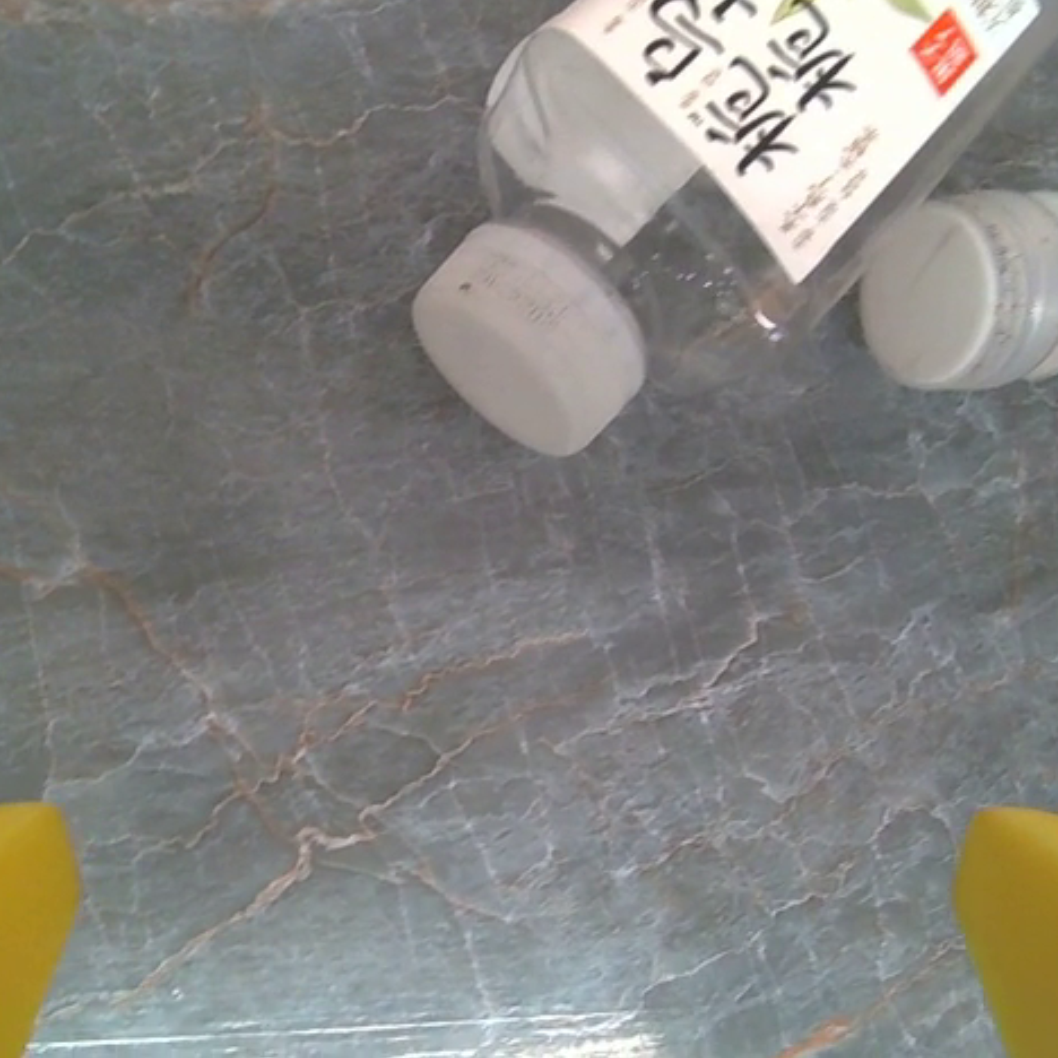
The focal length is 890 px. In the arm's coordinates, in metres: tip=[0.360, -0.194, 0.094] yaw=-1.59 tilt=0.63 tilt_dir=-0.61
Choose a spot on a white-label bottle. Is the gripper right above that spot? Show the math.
White-label bottle: pixel (808, 109)
Spot straight below the gripper: (357, 727)
Gap right in the picture ≈ 0.066 m
Gap up in the picture ≈ 0.106 m
Picture right, in the arm's axes = (cos(yaw), sin(yaw)) = (cos(-1.59), sin(-1.59)) = (-0.019, -1.000)
Picture up, in the arm's axes = (-sin(yaw), cos(yaw)) = (1.000, -0.019)
Move = gap right × picture right + gap up × picture up = 0.066 × (-0.019, -1.000) + 0.106 × (1.000, -0.019) = (0.105, -0.068) m
Target = tip + move = (0.360, -0.194) + (0.105, -0.068) = (0.465, -0.262) m
Length of the move = √(0.105² + (-0.068)²) = 0.125 m
Lined up (within 0.02 m)? 0.125 ≥ 0.02, so no
